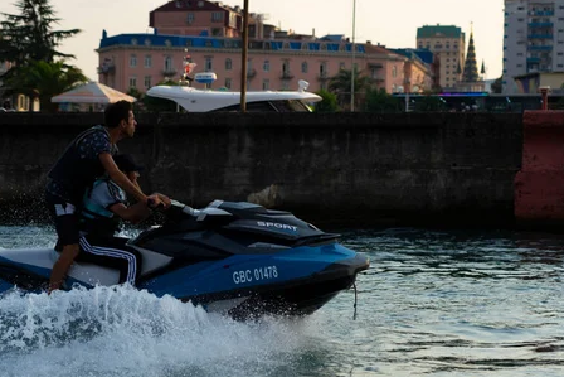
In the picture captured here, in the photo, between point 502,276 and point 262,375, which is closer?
point 262,375

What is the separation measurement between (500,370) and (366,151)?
12044mm

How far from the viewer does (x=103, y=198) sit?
7.40 metres

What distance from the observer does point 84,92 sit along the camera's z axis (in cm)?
3591

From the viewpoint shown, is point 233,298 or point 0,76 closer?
point 233,298

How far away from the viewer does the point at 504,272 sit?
12.3 meters

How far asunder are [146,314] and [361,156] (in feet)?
39.8

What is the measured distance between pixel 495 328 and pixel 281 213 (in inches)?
85.5

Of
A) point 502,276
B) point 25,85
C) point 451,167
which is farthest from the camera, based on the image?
point 25,85

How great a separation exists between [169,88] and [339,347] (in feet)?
75.4

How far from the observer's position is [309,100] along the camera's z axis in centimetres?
2865

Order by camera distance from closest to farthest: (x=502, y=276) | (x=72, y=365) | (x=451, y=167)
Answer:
(x=72, y=365) → (x=502, y=276) → (x=451, y=167)

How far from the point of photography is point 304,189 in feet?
62.7

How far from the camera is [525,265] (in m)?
13.0

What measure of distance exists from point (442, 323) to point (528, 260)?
4.95 metres

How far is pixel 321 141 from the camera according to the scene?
19.2 metres

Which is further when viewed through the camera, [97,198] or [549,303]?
[549,303]

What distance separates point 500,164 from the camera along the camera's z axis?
1832 cm

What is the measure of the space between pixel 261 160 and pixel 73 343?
12.4 m

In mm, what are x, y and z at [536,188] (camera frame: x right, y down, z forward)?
(4209, 0, 18026)

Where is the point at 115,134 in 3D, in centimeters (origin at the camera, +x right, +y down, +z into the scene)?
(-115, -37, 752)

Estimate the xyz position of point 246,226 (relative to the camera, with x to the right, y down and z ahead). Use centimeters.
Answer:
(-25, 26, 745)

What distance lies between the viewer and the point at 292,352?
7442 mm
